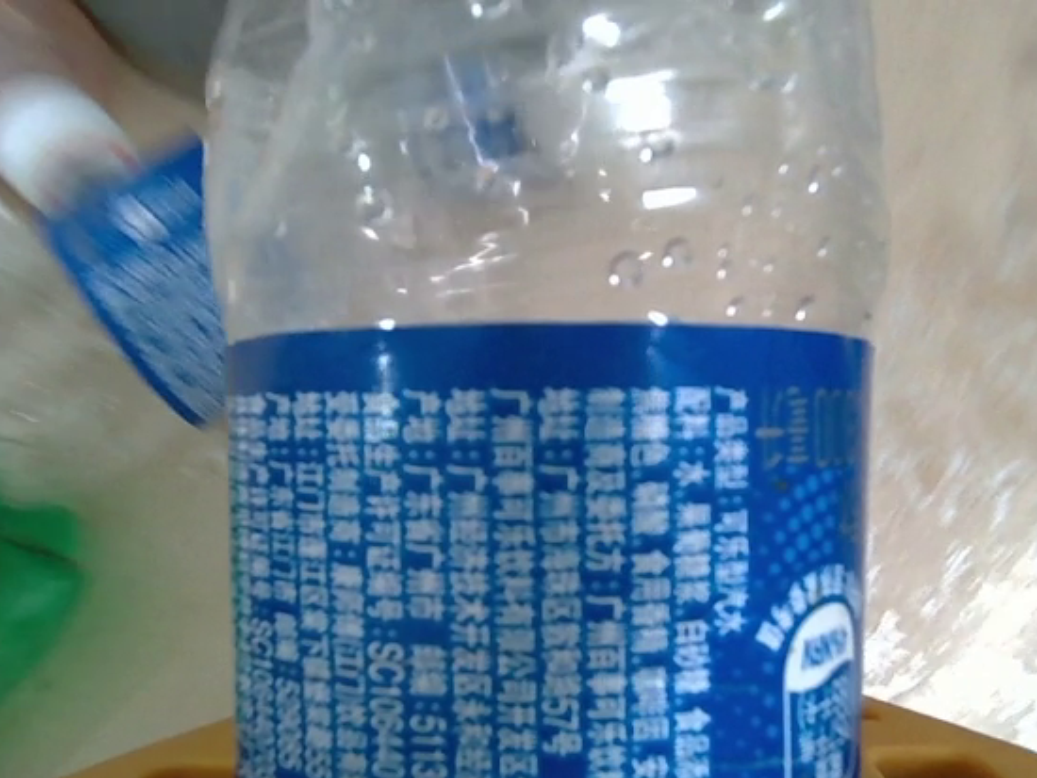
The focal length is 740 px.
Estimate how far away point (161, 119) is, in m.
0.220
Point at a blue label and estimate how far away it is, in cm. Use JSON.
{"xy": [549, 566], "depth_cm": 4.7}
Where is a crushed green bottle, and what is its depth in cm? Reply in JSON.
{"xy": [17, 551], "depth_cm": 16.2}
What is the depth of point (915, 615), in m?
0.184
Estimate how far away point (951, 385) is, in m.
0.197
